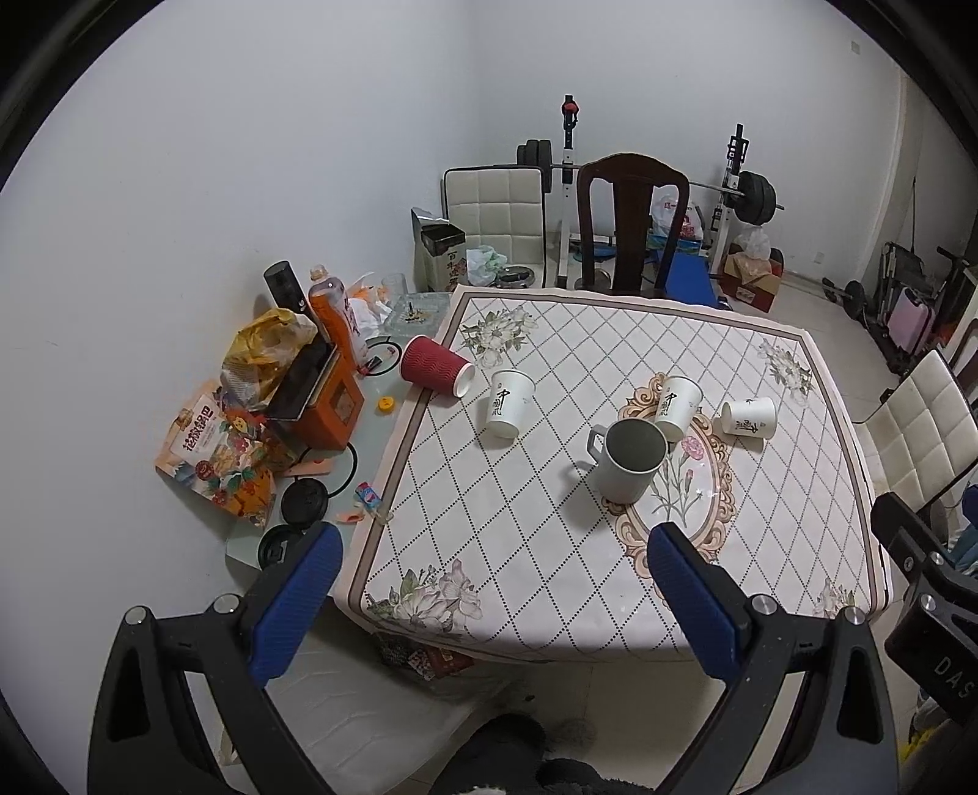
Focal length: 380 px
**Question:** What would you say the width of the red cup at pixel (429, 366) is?
**Answer:** 7.5 centimetres

**Question:** Which one's longer overall, the red cup at pixel (429, 366) or the white printed cup at pixel (511, 395)?
**Answer:** The red cup

**Question:** How much jaw opening does the white printed cup at pixel (511, 395) require?
**Answer:** 5.7 centimetres

**Question:** I need the actual distance from the red cup at pixel (429, 366) to the white printed cup at pixel (511, 395), not the on-screen one.
**Answer:** 15.2 centimetres

